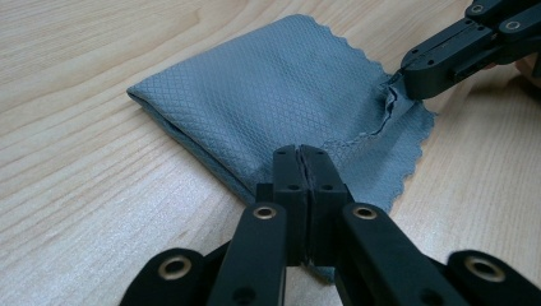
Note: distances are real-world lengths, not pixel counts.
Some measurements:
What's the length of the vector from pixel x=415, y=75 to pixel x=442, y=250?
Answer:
8.2 cm
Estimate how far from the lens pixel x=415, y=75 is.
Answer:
13.5 cm
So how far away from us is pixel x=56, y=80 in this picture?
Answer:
13.5 cm
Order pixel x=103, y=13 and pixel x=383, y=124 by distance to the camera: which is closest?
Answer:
pixel x=383, y=124
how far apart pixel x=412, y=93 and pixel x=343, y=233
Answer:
10.0 cm
